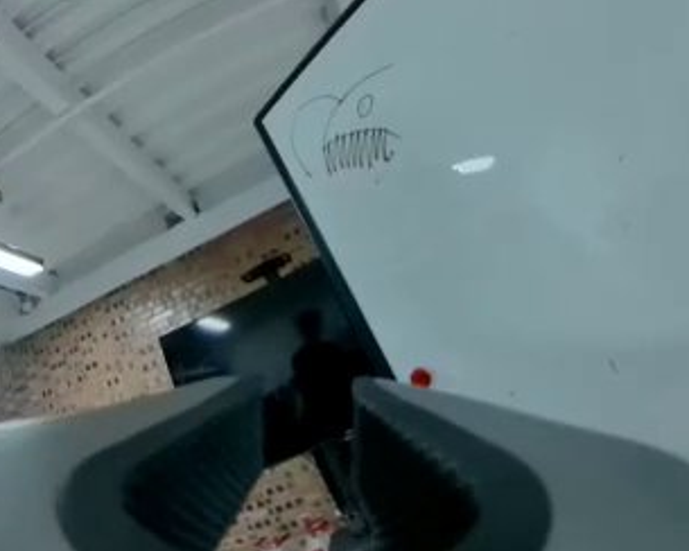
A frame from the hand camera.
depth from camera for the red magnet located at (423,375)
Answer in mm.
About 459 millimeters from the camera.
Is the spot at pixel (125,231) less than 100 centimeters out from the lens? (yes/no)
no
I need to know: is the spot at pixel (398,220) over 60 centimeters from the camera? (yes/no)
no
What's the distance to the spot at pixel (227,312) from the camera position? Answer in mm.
Estimated at 1468 millimeters.
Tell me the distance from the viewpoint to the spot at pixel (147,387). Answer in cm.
The spot at pixel (147,387) sits about 215.6 centimeters away.
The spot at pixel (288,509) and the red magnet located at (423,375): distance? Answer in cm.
Around 197.6 centimeters, point to point.
